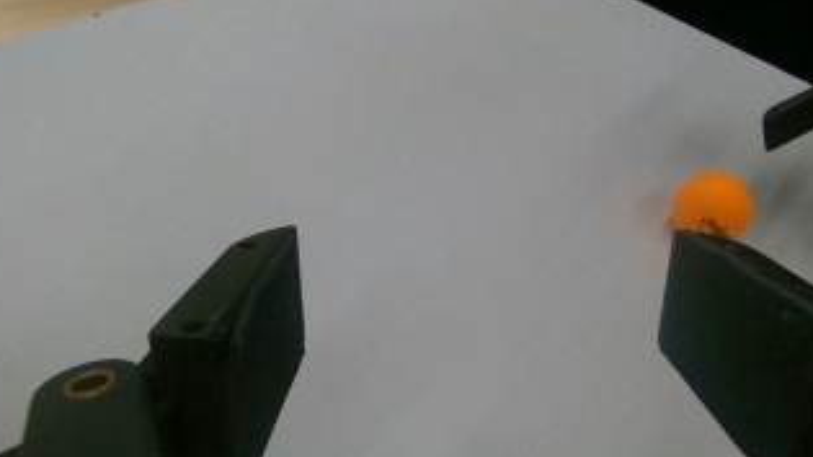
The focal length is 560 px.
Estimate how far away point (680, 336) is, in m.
0.10
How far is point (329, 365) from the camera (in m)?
0.23
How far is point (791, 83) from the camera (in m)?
0.46
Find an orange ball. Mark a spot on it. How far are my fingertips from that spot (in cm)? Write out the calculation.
Where the fingertips would meet: at (476, 290), depth ≈ 11.2 cm
Orange ball: at (713, 205), depth ≈ 29.3 cm
Forward = object depth - fingertip depth = 29.3 - 11.2 = 18.1 cm
Right of the fingertips ≈ 14.2 cm
Down from the fingertips ≈ -3.4 cm
Distance = sqrt(forward^2 + right^2 + down^2) = sqrt(18.1^2 + 14.2^2 + (-3.4)^2) = 23.3 cm
